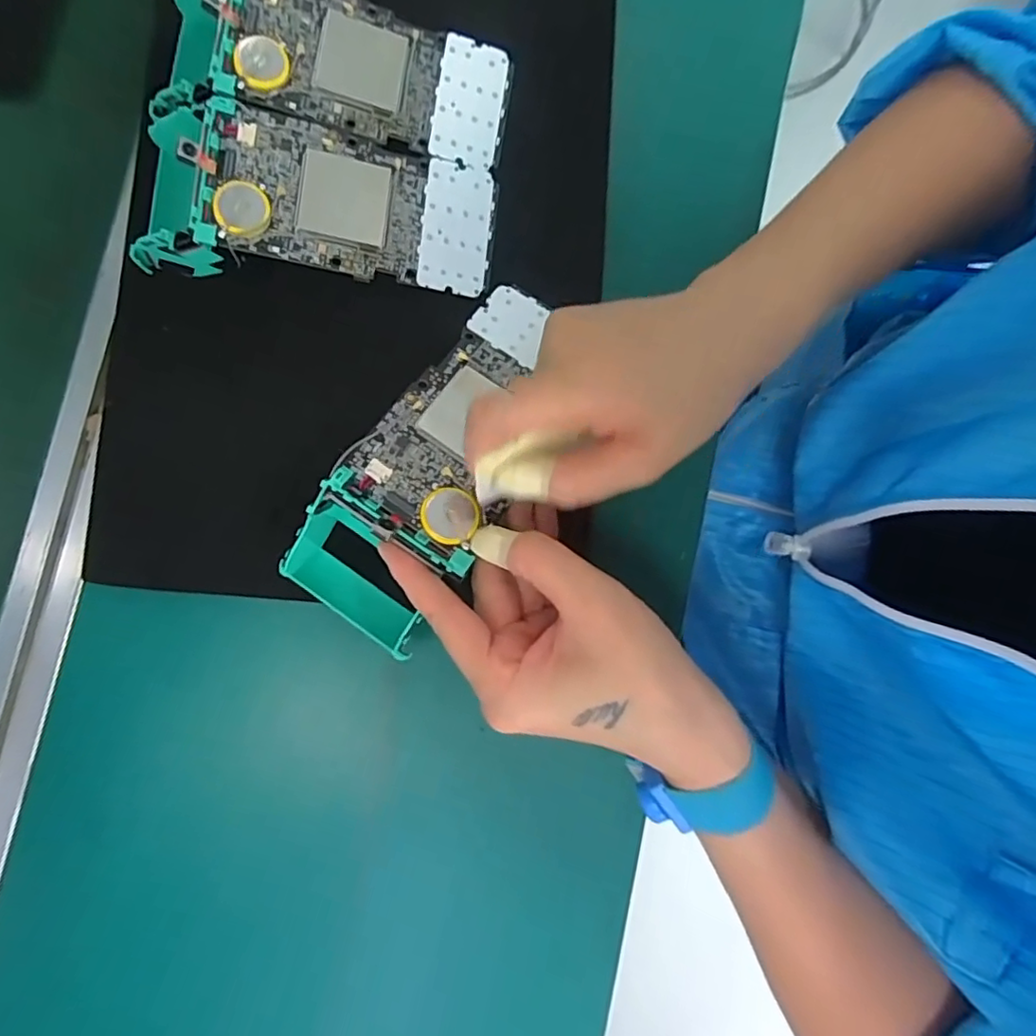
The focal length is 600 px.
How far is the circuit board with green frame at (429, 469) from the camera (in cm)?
27.3
